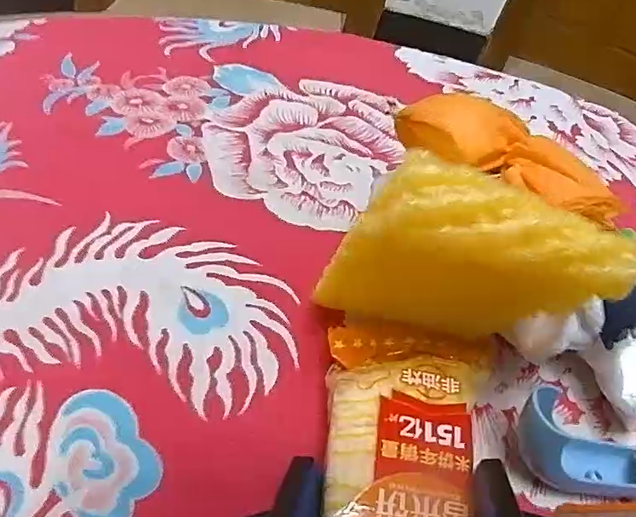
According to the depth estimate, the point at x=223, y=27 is twenty-nine centimetres from the camera.
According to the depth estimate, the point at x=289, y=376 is fifteen centimetres from the camera.
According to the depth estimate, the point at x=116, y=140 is twenty centimetres from the camera.
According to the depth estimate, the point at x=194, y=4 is one hundred fifty-eight centimetres from the camera.
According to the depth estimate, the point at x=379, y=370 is thirteen centimetres from the camera.
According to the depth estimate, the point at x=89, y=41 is twenty-six centimetres from the camera.
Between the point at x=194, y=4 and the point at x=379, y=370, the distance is one hundred seventy-five centimetres.
